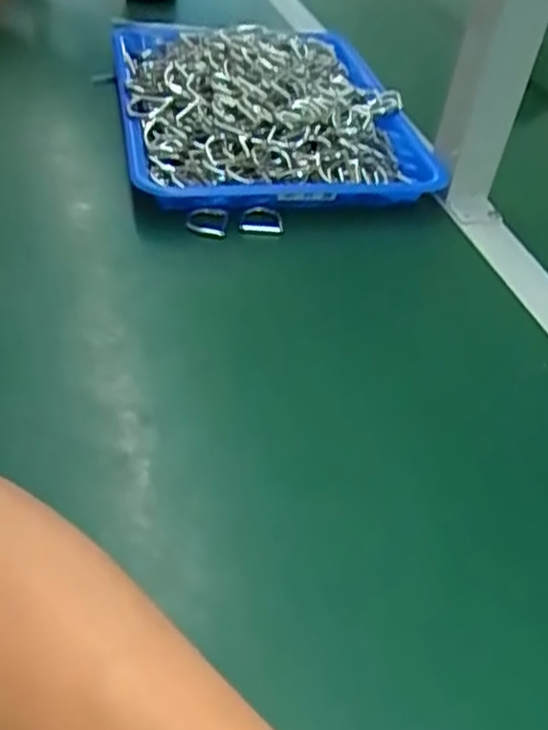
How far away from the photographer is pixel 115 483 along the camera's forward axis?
0.375m

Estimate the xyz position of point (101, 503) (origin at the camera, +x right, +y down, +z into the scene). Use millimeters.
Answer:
(-89, 71, 371)

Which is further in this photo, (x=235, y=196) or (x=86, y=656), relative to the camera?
(x=235, y=196)

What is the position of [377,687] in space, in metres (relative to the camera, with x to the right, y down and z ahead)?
(0.054, 0.170, 0.378)

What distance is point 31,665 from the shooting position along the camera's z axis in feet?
0.762

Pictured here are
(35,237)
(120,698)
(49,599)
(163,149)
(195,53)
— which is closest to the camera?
(120,698)

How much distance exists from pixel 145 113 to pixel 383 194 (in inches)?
8.08

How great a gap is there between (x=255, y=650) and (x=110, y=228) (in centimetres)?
31.6

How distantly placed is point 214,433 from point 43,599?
0.536 feet

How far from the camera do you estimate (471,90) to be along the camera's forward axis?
1.816 ft

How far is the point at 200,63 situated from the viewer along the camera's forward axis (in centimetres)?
62.4

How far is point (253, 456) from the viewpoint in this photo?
0.388 meters

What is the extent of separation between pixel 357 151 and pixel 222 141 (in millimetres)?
109

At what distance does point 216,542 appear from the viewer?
344 millimetres

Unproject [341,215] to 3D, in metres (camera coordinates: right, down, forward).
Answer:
(0.052, -0.115, 0.560)

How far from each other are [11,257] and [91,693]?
0.354 m

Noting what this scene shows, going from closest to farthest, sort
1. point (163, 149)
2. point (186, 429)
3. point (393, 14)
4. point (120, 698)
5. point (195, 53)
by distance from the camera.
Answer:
point (120, 698) → point (186, 429) → point (163, 149) → point (195, 53) → point (393, 14)

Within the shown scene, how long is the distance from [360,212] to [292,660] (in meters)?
0.339

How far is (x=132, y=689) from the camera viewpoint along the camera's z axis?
21.9cm

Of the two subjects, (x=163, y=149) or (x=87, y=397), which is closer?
(x=87, y=397)

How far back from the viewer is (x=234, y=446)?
0.387 metres

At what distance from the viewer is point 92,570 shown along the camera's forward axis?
0.256 meters

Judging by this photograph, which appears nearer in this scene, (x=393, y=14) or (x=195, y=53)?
(x=195, y=53)
